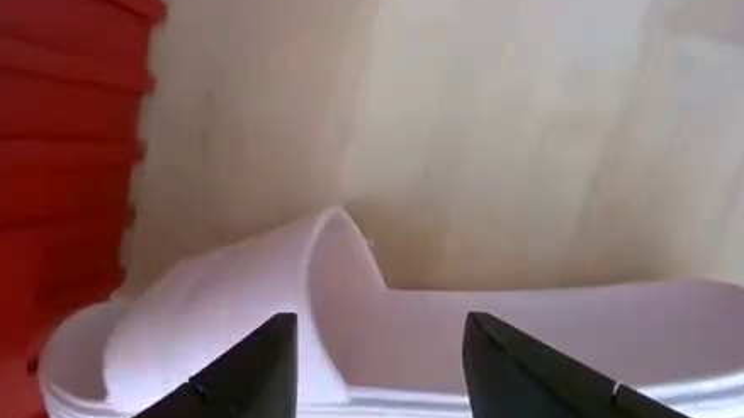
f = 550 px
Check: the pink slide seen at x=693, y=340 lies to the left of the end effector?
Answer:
No
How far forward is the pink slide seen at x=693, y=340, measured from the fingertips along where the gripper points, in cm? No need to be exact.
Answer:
4 cm more.
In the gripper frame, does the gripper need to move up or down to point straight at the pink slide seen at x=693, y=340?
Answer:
Go down.
